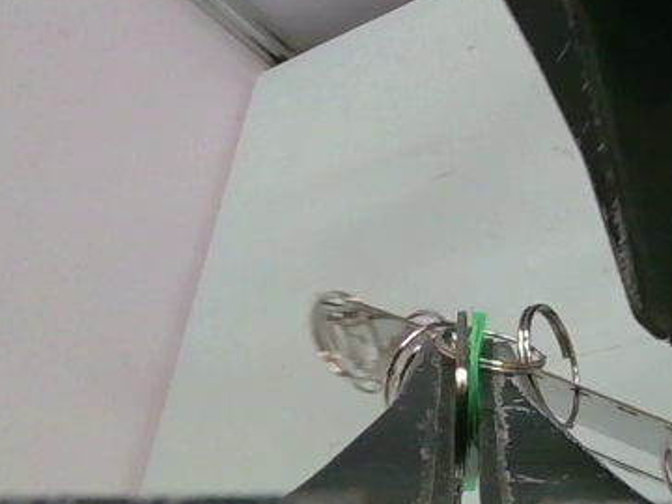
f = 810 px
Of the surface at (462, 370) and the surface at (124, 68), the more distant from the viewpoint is the surface at (124, 68).
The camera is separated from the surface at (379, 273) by 26.9 in.
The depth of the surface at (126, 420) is 31.0 in.
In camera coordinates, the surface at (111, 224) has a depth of 32.5 in.
